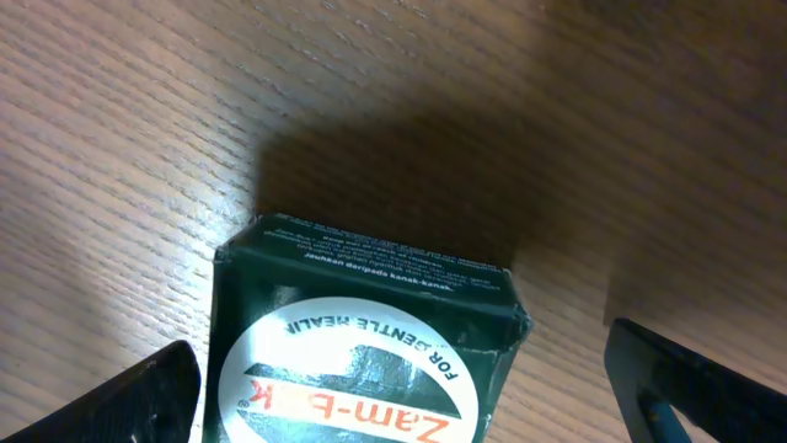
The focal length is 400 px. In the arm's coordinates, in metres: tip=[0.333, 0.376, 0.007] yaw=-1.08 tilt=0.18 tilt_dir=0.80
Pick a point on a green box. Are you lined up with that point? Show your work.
Green box: at (370, 327)
Going straight down, the gripper lands at: (389, 366)
Error right in the image ≈ -0.002 m
Error up in the image ≈ 0.017 m
Image right, in the arm's axes = (cos(yaw), sin(yaw)) = (cos(-1.08), sin(-1.08)) = (0.471, -0.882)
Image up, in the arm's axes = (-sin(yaw), cos(yaw)) = (0.882, 0.471)
Move = error right × image right + error up × image up = -0.002 × (0.471, -0.882) + 0.017 × (0.882, 0.471) = (0.014, 0.010) m
New position = tip + move = (0.333, 0.376) + (0.014, 0.010) = (0.347, 0.386) m
Length of the move = √(0.014² + 0.010²) = 0.017 m
Lined up (within 0.02 m)? 0.017 < 0.02, so yes
